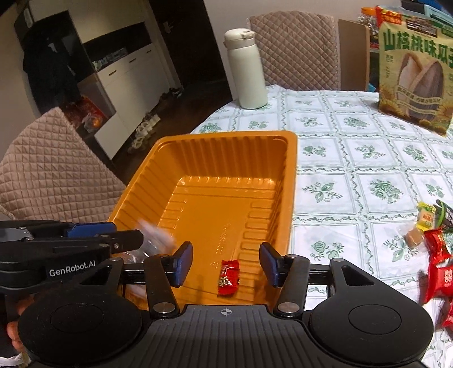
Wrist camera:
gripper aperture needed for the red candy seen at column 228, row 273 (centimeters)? approx. 2.1 centimeters
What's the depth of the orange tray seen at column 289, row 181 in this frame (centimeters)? approx. 20.6 centimeters
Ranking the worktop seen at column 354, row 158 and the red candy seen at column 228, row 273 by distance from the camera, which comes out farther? the worktop
